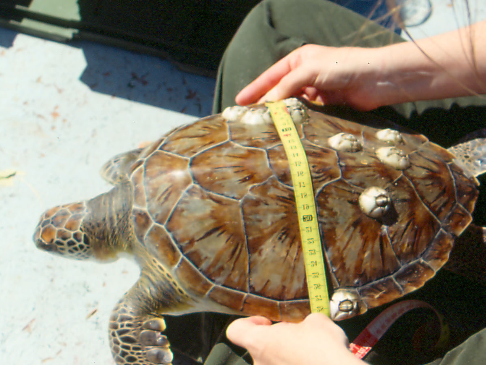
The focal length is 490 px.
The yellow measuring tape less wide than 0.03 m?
Yes.
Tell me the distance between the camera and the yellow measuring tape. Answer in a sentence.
The yellow measuring tape is at a depth of 0.551 m.
